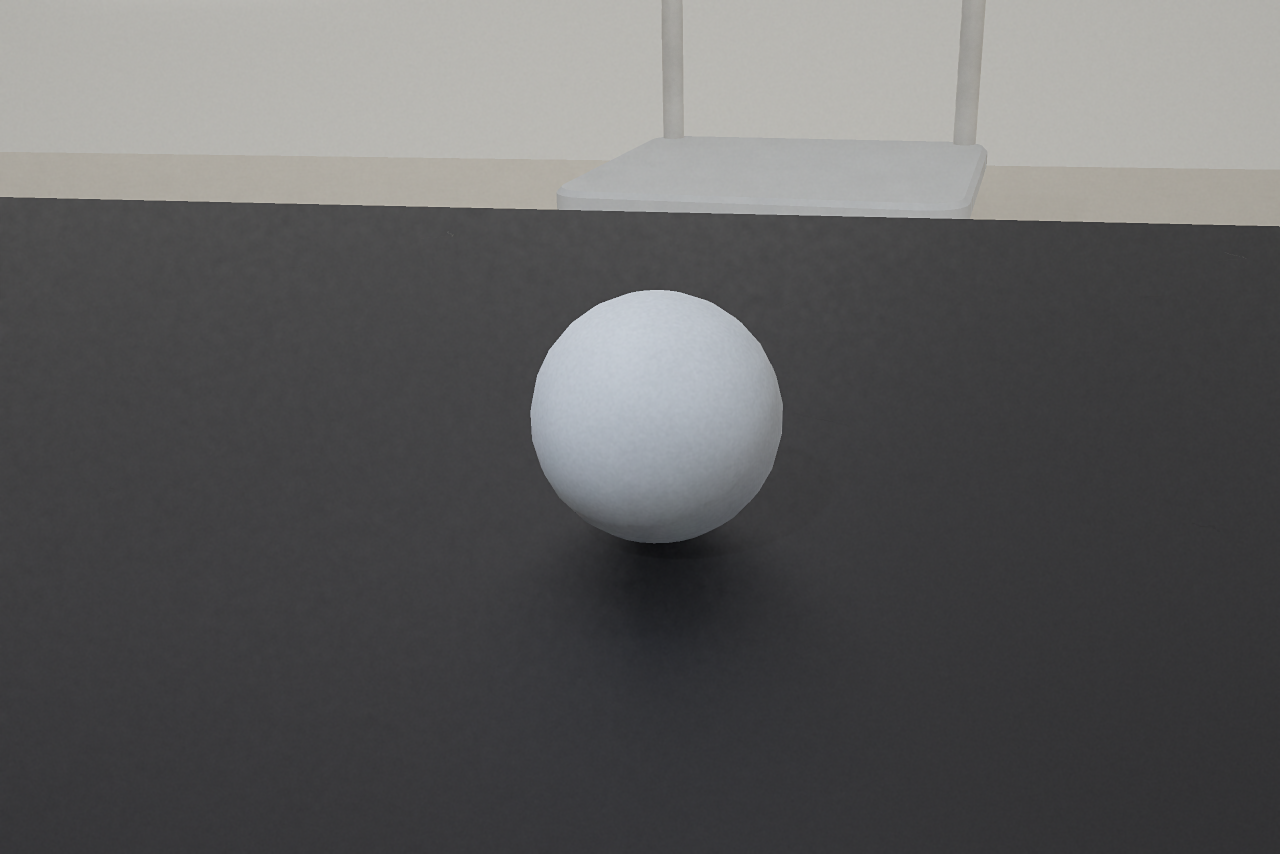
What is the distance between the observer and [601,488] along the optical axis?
0.656 feet

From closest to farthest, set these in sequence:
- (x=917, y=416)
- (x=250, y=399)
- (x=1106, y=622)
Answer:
(x=1106, y=622) < (x=917, y=416) < (x=250, y=399)

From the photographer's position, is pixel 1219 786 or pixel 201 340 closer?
pixel 1219 786

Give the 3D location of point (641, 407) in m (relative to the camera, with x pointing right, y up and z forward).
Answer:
(0.000, 0.003, 0.194)

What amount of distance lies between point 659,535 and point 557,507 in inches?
1.28

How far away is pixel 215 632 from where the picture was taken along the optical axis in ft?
0.63

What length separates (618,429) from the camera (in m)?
0.20

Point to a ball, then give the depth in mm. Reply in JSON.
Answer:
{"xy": [656, 416], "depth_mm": 194}

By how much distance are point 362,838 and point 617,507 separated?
0.07m

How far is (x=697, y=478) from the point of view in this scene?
197mm

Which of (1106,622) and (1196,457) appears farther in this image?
(1196,457)

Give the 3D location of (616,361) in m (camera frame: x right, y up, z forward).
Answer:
(-0.004, 0.010, 0.197)

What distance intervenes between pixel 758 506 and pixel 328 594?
7.8 centimetres

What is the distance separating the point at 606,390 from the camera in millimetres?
196

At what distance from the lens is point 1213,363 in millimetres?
302

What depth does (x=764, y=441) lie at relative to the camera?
20.4 cm

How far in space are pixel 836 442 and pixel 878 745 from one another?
0.345 ft

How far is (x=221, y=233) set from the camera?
467mm
